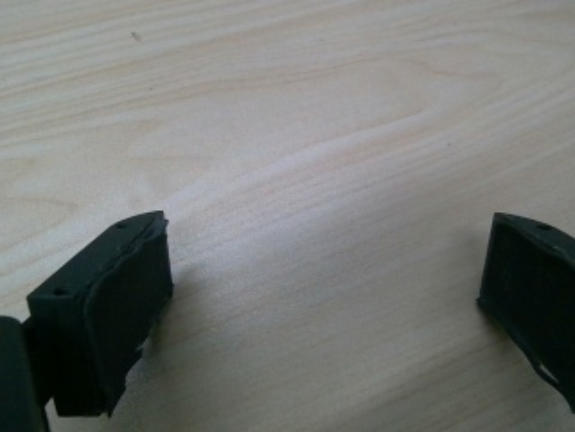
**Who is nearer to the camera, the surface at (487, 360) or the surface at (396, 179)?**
the surface at (487, 360)

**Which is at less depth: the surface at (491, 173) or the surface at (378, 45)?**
the surface at (491, 173)

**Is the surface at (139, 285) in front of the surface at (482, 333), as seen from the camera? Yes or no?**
yes

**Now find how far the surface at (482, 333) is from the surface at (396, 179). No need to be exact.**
51 mm

